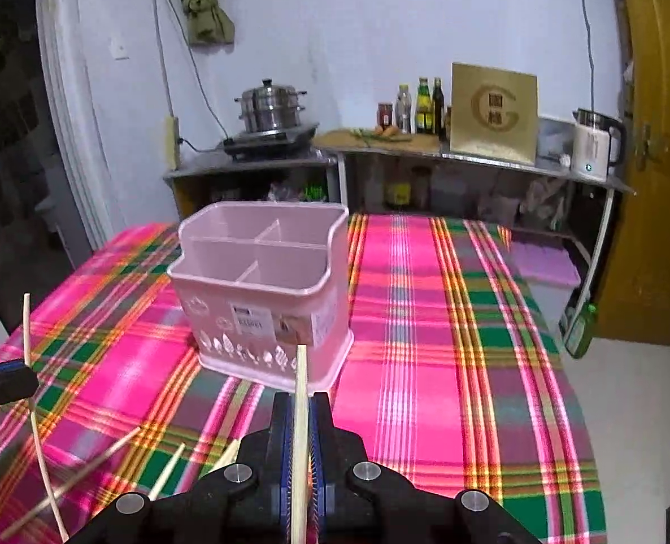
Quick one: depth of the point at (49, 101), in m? 0.88 m.
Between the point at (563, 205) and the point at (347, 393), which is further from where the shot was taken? The point at (563, 205).
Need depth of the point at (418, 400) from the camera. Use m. 0.28 m.
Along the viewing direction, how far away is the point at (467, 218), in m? 1.44 m.
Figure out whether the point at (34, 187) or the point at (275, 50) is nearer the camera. The point at (275, 50).
